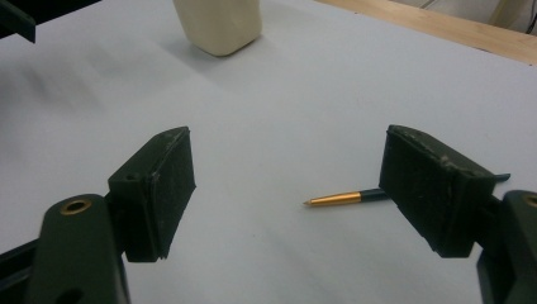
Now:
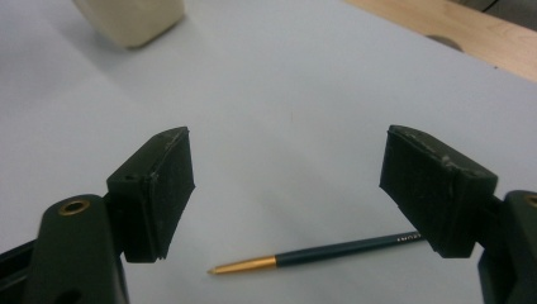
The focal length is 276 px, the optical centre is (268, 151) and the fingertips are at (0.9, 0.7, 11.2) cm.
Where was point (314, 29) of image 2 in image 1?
[369, 42]
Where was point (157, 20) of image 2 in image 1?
[244, 35]
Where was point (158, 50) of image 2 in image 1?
[242, 58]
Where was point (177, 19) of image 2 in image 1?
[256, 36]
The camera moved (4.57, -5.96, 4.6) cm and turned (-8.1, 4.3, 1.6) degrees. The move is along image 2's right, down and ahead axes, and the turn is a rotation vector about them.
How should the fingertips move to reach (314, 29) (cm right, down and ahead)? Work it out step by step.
In image 1: (369, 42)
Lens distortion: small
Without the rotation = (369, 42) rotated by (8.1, -4.3, -1.6) degrees = (348, -5)
Shift in x = 348 - 314 = 34 px
Pixels from centre = 348 - 268 = 80 px
Depth = (focal length × move right - pixels from centre × move ahead) / shift = (276 × 4.57 - 80 × 4.6) / 34 = (1261.32 - 368) / 34 = 893.32 / 34 = 26.3 cm
Right of the camera = (x - centre x) × depth / focal length = (314 - 268) × 26.3 / 276 = 4.4 cm
Down from the camera = (y - centre y) × depth / focal length = (29 - 151) × 26.3 / 276 = -11.6 cm
Offset = (right, down, depth) - fingertips = (4.4, -11.6, 26.3) - (0.9, 0.7, 11.2) = (3.5, -12.3, 15.1) cm
Between the fingers? no
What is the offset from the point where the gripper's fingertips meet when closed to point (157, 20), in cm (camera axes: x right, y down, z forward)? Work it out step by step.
In image 1: (244, 35)
Lens distortion: small
Without the rotation = (244, 35) rotated by (8.1, -4.3, -1.6) degrees = (216, -15)
Shift in x = 216 - 157 = 59 px
Pixels from centre = 216 - 268 = -52 px
Depth = (focal length × move right - pixels from centre × move ahead) / shift = (276 × 4.57 - (-52) × 4.6) / 59 = (1261.32 - (-239.2)) / 59 = 1500.52 / 59 = 25.4 cm
Right of the camera = (x - centre x) × depth / focal length = (157 - 268) × 25.4 / 276 = -10.2 cm
Down from the camera = (y - centre y) × depth / focal length = (20 - 151) × 25.4 / 276 = -12.1 cm
Offset = (right, down, depth) - fingertips = (-10.2, -12.1, 25.4) - (0.9, 0.7, 11.2) = (-11.1, -12.8, 14.2) cm
Between the fingers? no
